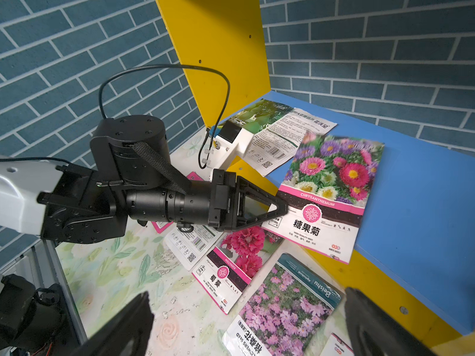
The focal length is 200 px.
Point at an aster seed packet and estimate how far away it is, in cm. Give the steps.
Position in the image: (326, 187)
Endpoints: (304, 247), (339, 136)
Apparent size = sqrt((339 - 304)^2 + (247 - 136)^2) = 116 px
Physical size: about 17.5 cm
Depth = focal length * physical size / apparent size = 200 * 17.5 / 116 = 30.2 cm
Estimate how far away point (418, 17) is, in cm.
36.8
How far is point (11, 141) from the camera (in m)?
0.49
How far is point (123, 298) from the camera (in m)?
0.41
